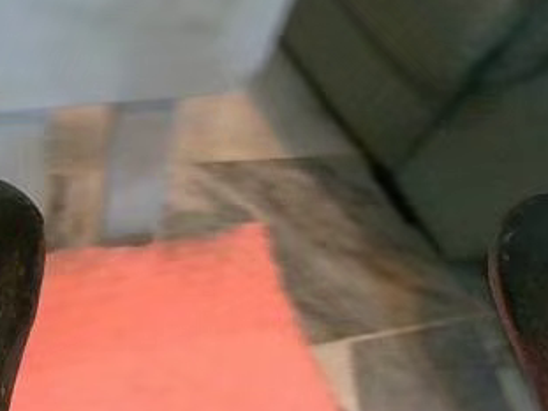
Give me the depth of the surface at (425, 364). 97.1 centimeters or so.
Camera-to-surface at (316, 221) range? Roughly 103.8 centimeters from the viewpoint.
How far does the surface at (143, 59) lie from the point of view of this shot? That's 41.7 centimeters.
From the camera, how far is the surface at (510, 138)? That's 90.6 centimeters.
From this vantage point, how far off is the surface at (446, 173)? About 98.2 centimeters from the camera.
